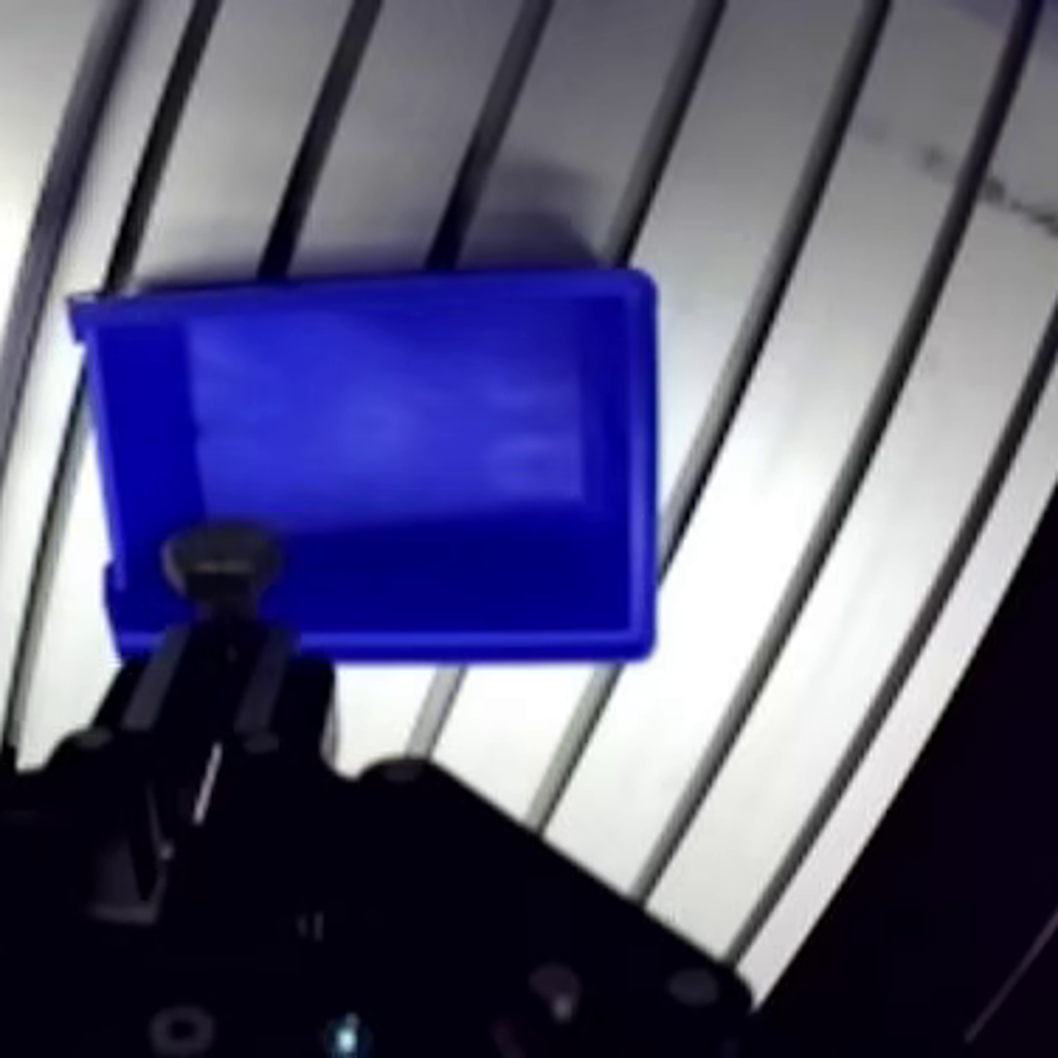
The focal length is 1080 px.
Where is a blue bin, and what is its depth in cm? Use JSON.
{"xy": [406, 417], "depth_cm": 34.4}
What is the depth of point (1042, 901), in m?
1.463
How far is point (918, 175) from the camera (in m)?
0.303
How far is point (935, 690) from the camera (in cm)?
35.8
